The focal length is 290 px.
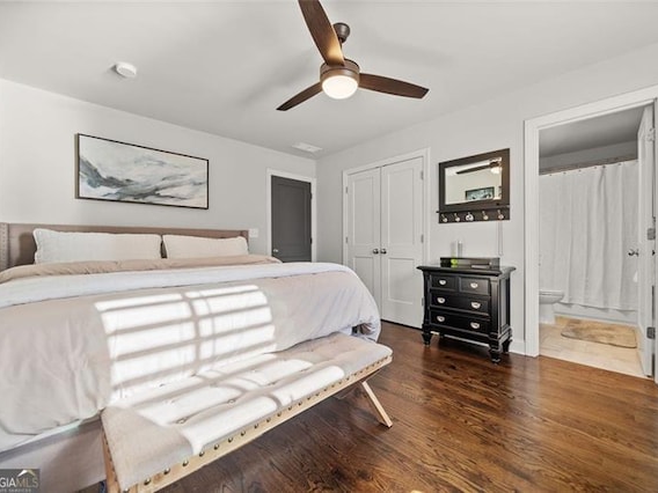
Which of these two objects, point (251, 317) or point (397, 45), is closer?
point (251, 317)

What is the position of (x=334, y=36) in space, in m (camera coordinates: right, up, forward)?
(0.03, 1.09, 1.51)

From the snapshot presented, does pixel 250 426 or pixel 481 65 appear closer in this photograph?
pixel 250 426

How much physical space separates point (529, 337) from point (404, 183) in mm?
2057

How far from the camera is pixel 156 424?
0.98 metres

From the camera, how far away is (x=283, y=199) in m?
4.38

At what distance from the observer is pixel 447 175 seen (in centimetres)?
313

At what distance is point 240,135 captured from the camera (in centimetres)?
373

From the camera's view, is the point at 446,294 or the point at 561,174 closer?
the point at 446,294

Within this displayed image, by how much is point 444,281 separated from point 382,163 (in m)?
1.77

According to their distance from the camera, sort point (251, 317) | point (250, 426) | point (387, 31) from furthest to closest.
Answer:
point (387, 31), point (251, 317), point (250, 426)

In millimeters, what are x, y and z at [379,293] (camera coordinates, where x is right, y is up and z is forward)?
(678, -622, 3858)

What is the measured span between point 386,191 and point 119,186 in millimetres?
2939

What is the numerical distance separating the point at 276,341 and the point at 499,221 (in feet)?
7.76

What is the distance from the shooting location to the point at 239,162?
393cm

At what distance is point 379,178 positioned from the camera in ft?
12.5

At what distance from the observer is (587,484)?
3.83 feet

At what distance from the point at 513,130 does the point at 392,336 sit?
2360 millimetres

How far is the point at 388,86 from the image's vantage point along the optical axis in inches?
78.5

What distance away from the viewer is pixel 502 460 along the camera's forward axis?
1.31m

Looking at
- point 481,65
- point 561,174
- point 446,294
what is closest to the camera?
point 481,65

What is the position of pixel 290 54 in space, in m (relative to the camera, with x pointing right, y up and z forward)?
(-0.27, 1.38, 2.11)

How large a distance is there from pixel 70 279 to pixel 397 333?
2.83 meters
